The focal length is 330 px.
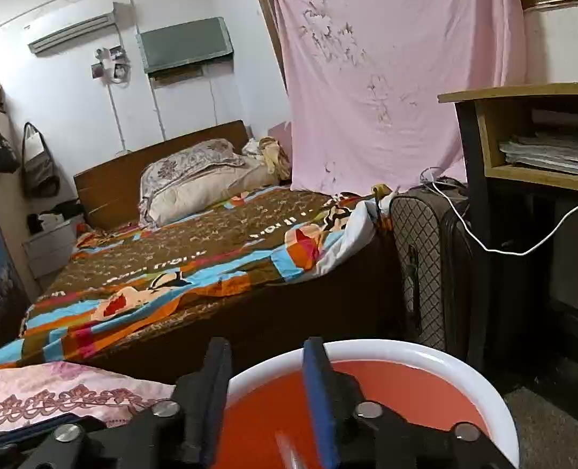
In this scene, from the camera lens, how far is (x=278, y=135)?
219.9 cm

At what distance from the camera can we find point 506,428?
16.8cm

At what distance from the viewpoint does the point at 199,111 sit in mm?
2492

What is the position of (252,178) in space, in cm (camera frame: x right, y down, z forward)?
(-23.0, -36.6, 211.3)

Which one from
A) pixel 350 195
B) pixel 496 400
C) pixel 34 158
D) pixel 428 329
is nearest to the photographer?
pixel 496 400

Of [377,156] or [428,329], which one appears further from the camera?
[377,156]

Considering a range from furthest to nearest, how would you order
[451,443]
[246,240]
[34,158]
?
[34,158] → [246,240] → [451,443]

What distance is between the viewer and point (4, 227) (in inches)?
59.03

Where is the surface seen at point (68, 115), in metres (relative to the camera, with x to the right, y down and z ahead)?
(-1.723, -0.999, 2.079)

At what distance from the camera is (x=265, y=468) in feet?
0.90

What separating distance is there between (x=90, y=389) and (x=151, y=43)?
8.908 feet

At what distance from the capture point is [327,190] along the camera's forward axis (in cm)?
155.0

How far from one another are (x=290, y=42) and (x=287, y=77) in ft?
0.68

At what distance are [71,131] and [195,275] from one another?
2119mm

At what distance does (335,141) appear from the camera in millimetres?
1516

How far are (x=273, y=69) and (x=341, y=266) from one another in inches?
63.73

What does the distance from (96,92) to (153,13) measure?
33.41 inches

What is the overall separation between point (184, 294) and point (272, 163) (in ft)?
5.30

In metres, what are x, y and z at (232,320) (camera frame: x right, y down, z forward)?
(-0.117, 0.179, 0.668)

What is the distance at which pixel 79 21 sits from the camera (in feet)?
5.98

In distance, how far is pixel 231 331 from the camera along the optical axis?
67.0cm

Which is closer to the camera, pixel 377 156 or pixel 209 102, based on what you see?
pixel 377 156

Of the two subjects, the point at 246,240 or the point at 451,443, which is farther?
the point at 246,240
